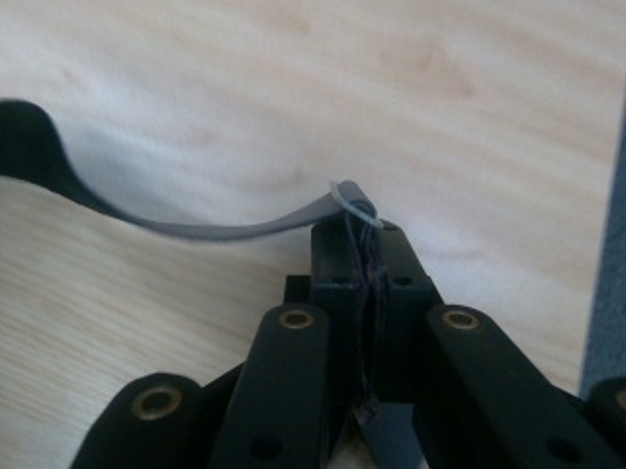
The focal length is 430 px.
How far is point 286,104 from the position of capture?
15.0 cm

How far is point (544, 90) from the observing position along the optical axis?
0.170 m

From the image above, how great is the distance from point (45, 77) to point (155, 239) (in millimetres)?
68

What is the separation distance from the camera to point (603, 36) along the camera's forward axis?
184 mm

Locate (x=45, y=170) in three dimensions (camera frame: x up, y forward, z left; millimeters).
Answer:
(19, 129, 82)

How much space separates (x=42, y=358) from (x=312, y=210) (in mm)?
87

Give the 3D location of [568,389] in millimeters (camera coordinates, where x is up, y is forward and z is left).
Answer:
(-49, 134, -81)

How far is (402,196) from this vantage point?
146 millimetres

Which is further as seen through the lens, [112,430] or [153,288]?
[153,288]

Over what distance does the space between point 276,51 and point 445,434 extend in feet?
0.452

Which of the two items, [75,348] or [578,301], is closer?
[75,348]

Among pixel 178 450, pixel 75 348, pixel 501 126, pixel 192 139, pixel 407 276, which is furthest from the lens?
pixel 501 126

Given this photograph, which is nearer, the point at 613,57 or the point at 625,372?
the point at 613,57

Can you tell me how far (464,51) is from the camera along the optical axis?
0.557 ft

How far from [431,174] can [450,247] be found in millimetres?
27

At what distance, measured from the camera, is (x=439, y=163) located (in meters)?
0.153

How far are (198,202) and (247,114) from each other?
0.119 ft

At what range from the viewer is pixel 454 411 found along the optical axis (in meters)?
0.062

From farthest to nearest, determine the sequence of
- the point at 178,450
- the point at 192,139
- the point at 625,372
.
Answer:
the point at 625,372, the point at 192,139, the point at 178,450

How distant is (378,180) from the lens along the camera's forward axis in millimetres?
147

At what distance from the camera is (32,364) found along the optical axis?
0.114 metres

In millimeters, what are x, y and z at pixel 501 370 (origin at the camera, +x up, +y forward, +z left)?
(-19, 60, -27)

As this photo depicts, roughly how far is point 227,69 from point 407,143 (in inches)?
2.74
